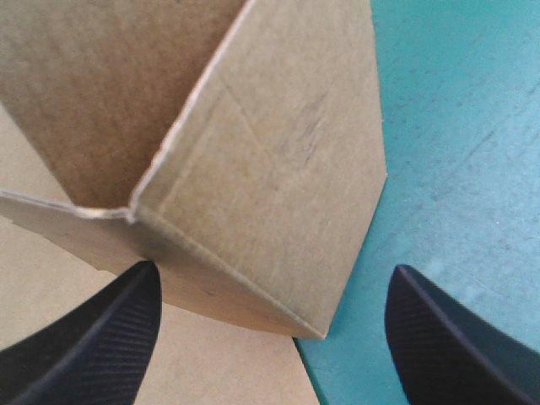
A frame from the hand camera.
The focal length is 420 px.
Say how far the tool tip is from the brown box at 250,200. Answer in cm. Tell me briefly.
2.9 cm, roughly.
